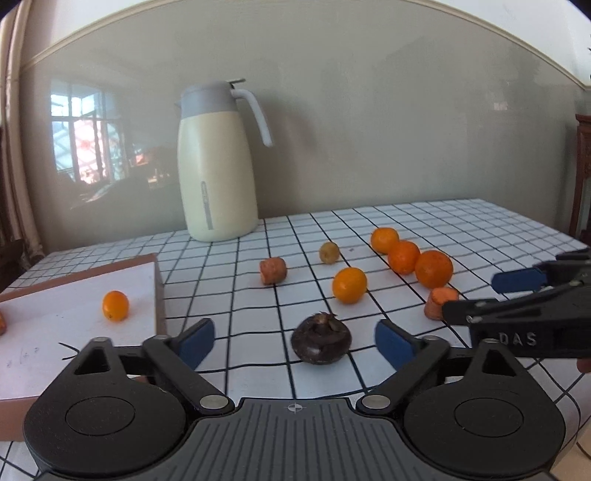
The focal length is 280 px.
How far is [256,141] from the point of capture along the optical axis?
531 mm

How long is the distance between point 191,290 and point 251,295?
79mm

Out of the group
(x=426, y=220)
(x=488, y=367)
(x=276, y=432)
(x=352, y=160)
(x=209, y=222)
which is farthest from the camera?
(x=352, y=160)

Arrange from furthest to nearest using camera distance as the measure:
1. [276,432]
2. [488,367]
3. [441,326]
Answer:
[441,326], [488,367], [276,432]

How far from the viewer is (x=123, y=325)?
24.1 cm

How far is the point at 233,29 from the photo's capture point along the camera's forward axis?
16.93 inches

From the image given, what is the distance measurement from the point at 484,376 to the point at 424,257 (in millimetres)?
220

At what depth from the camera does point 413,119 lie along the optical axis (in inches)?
21.80

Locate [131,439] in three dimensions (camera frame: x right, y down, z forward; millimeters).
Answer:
(-35, 39, 42)

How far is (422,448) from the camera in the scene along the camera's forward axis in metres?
0.042

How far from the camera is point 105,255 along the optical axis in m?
0.444

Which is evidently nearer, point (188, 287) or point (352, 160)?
point (188, 287)

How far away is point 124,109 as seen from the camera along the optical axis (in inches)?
18.03

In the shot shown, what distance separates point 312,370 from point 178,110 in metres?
0.550

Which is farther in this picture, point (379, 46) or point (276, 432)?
point (379, 46)

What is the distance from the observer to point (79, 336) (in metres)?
0.218

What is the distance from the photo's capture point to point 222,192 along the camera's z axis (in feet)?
1.389

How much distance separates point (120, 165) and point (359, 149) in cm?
53.1

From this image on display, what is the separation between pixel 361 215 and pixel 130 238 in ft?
1.694

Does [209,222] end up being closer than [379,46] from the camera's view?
Yes

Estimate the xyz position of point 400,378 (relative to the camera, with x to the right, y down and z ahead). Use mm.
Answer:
(30, 35, 70)

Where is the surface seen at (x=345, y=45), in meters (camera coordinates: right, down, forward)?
(0.111, -0.463, 0.473)

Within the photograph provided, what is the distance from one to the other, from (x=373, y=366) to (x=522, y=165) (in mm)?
900
